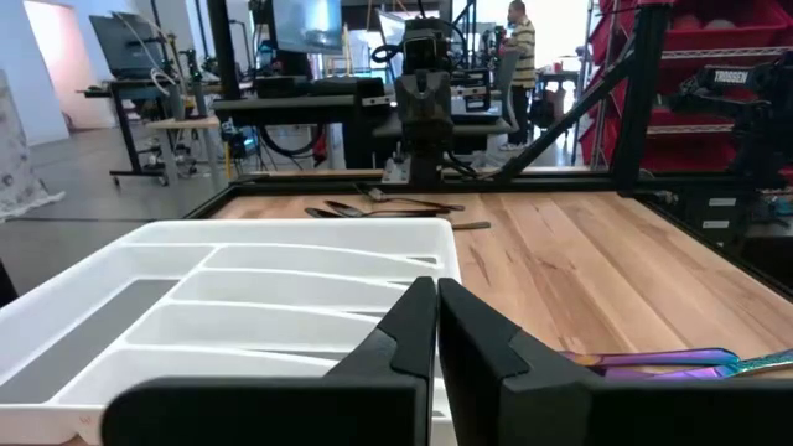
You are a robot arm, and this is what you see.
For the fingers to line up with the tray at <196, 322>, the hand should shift 187 millimeters to the left.
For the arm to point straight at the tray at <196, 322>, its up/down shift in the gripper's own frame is 140 millimeters down.
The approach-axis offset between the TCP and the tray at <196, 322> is 199 millimeters.
